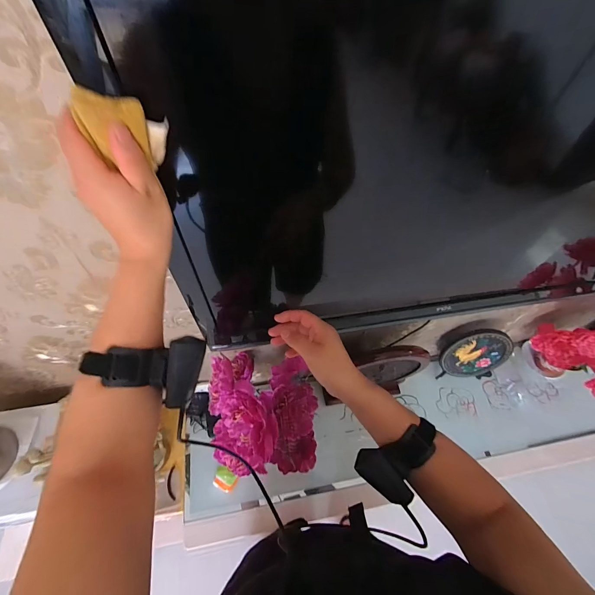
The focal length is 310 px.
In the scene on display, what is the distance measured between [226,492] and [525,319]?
3.549ft

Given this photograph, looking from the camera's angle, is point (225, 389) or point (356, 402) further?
point (225, 389)

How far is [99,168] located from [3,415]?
0.79 meters

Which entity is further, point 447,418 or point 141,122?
point 447,418

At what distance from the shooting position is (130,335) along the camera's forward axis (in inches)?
11.42

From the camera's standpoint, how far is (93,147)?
0.822ft

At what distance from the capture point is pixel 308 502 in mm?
843

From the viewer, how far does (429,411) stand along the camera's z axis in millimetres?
1002

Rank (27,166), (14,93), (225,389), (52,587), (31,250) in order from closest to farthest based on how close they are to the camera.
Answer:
(52,587) → (14,93) → (27,166) → (31,250) → (225,389)

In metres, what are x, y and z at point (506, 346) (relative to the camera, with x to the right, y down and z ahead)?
(0.659, 0.155, 0.961)

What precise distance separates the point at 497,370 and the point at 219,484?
3.160ft

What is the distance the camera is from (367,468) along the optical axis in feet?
1.19

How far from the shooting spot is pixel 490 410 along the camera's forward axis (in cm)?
106.3

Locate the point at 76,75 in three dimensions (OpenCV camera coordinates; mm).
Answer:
(-162, -163, 224)

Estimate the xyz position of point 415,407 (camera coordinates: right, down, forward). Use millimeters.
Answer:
(392, 364, 1013)

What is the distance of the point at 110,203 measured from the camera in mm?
259

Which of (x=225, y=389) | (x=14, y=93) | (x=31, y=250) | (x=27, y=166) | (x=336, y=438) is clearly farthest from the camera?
(x=336, y=438)

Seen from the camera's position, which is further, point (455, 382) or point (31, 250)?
point (455, 382)

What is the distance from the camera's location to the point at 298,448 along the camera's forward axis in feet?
2.34

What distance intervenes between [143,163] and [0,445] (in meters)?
0.84

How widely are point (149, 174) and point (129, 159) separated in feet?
0.07

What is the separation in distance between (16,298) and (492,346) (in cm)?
116.6

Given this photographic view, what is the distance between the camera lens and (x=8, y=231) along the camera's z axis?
1.312 ft
